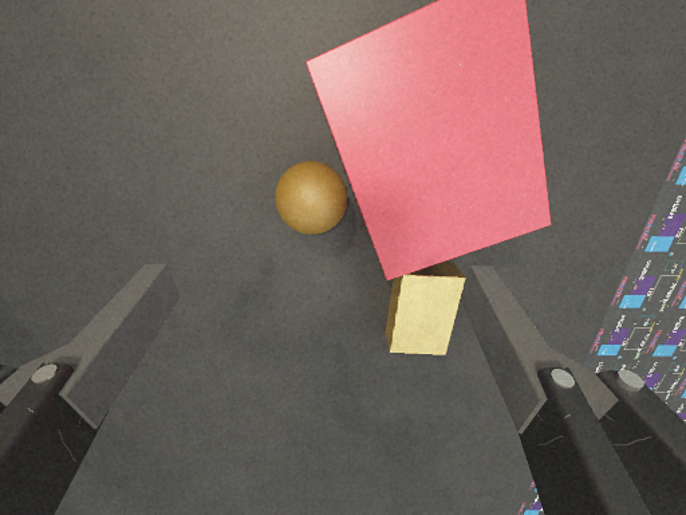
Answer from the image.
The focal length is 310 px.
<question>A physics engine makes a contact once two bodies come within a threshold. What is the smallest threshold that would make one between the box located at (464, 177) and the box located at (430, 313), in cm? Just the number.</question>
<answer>2.0</answer>
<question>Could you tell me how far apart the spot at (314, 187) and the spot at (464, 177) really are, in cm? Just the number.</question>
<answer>11.9</answer>
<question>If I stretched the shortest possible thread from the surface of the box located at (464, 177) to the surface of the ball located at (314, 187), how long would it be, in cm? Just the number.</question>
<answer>0.7</answer>
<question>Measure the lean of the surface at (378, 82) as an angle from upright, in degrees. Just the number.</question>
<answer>90</answer>
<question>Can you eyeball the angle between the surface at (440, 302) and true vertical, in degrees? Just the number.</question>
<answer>90</answer>
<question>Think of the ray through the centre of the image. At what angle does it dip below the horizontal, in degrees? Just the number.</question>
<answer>66</answer>
